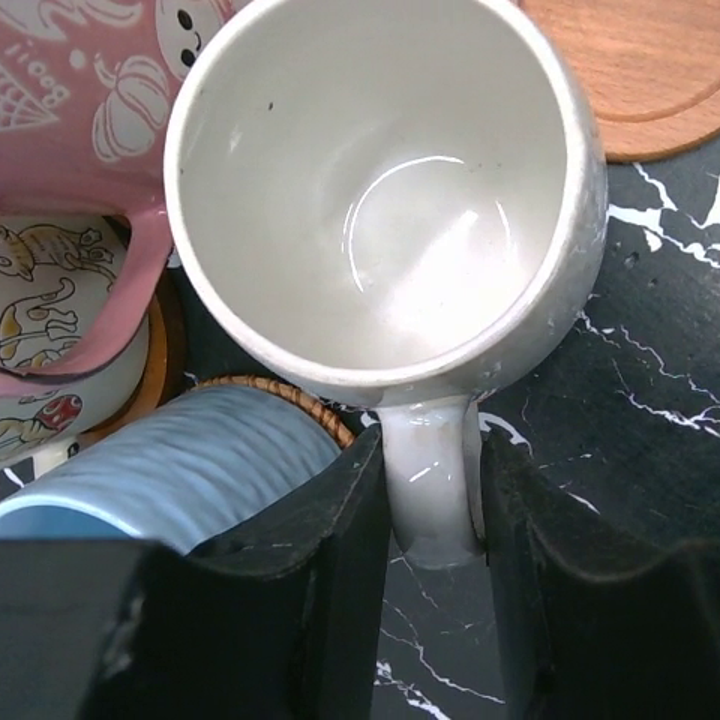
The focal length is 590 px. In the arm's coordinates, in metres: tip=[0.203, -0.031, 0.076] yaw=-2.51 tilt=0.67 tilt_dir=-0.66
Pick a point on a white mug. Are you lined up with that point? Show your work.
White mug: pixel (386, 179)
Spot straight below the gripper: (436, 438)
Offset right in the image ~ -0.013 m
Offset up in the image ~ 0.063 m
Image right, in the arm's axes = (cos(yaw), sin(yaw)) = (cos(-2.51), sin(-2.51)) = (-0.807, -0.590)
Image up, in the arm's axes = (-sin(yaw), cos(yaw)) = (0.590, -0.807)
Move = offset right * image right + offset up * image up = -0.013 * (-0.807, -0.590) + 0.063 * (0.590, -0.807) = (0.048, -0.043) m
Target = tip + move = (0.203, -0.031) + (0.048, -0.043) = (0.251, -0.074) m
Distance to move = sqrt(0.048**2 + (-0.043)**2) = 0.064 m
Lined up (within 0.02 m)? 0.064 >= 0.02, so no
